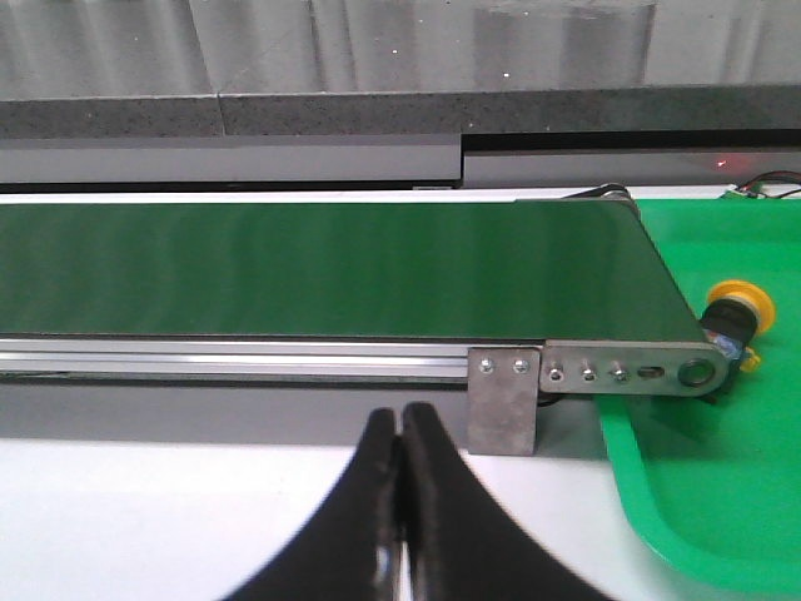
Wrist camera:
Prompt: Using the camera axes x right, y down, z forward, what are the x, y, z coordinates of the metal bracket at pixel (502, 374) in cm?
Response: [5.1, 4.2, 29.3]

